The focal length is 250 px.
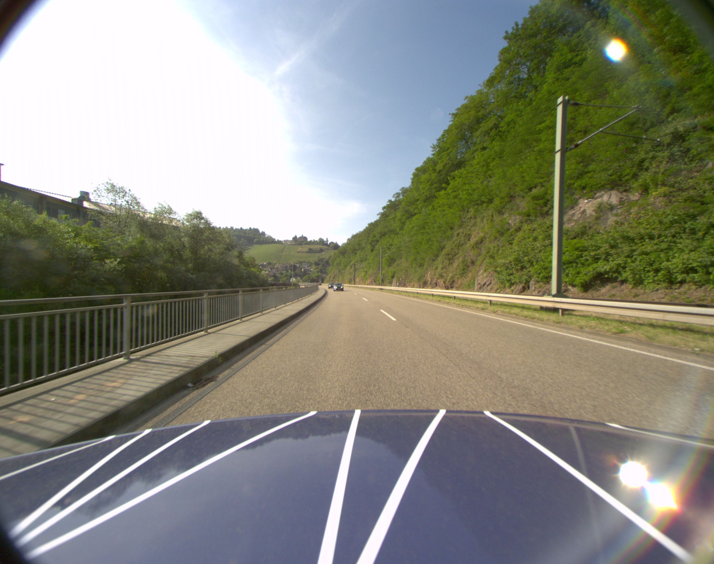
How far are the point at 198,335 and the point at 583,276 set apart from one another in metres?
19.5

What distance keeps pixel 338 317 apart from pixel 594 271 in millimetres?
14510

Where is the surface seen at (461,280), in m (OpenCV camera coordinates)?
(12.54, -0.50, 30.56)

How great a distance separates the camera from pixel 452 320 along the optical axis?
10.3 meters

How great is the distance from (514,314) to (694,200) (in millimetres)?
10798

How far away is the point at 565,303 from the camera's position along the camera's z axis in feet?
29.1

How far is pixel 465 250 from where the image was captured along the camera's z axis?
31.5 metres

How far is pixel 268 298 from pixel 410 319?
7.09 meters

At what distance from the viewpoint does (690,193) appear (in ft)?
39.2

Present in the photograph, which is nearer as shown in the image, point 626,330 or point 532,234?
point 626,330

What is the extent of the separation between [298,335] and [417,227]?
45.4 meters

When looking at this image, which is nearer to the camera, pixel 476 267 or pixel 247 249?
pixel 476 267

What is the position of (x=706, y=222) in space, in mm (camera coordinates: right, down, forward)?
(14676, -2622, 10574)

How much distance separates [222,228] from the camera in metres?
45.1

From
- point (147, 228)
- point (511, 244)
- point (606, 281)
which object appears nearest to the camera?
point (606, 281)

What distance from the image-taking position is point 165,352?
5.62 meters

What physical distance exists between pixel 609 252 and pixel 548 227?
6865 mm

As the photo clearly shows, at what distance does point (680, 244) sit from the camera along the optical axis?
10864 mm

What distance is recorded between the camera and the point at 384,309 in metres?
15.5

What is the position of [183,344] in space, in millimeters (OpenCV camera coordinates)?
(-4434, 1510, 6361)

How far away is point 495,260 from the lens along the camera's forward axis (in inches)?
1016

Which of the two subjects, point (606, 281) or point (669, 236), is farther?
point (606, 281)

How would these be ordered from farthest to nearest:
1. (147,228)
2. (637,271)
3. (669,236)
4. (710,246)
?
1. (147,228)
2. (637,271)
3. (669,236)
4. (710,246)
